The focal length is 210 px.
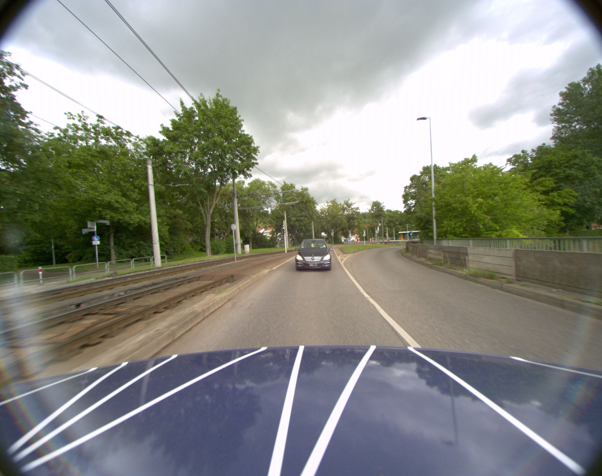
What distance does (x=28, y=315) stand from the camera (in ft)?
18.7

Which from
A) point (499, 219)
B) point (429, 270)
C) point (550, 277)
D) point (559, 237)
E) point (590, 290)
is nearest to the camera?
point (590, 290)

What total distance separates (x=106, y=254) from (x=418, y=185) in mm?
34094

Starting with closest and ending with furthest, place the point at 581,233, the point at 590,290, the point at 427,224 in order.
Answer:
1. the point at 590,290
2. the point at 427,224
3. the point at 581,233

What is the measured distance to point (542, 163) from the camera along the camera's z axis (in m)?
37.5

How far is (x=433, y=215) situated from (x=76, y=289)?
22.4m

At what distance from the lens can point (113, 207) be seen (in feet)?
54.9

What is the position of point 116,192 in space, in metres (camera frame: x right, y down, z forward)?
(-15.21, -3.90, 17.26)

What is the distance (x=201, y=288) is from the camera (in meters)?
7.96

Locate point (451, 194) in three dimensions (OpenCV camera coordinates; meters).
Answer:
(10.26, -3.14, 14.51)

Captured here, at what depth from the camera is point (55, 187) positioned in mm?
13152

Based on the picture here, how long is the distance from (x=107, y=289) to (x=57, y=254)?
32.7 metres

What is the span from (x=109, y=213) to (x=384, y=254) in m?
25.0

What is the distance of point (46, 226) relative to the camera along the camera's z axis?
54.8 ft

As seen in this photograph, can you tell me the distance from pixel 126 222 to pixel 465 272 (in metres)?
23.4

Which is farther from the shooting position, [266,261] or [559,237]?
[559,237]

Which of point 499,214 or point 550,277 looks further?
point 499,214

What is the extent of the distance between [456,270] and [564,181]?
55.7m

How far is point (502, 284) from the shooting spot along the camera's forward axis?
248 inches

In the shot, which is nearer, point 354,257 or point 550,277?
point 550,277

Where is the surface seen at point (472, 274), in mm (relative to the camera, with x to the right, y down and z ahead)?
(5754, 1144, 7140)

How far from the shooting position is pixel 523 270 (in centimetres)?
558

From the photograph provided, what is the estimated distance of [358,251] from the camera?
25.7 meters
